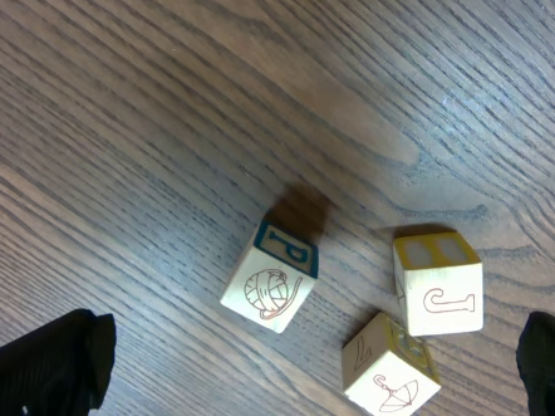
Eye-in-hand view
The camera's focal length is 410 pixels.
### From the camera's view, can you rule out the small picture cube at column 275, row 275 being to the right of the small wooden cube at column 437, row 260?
yes

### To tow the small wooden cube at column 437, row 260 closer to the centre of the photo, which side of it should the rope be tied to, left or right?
left

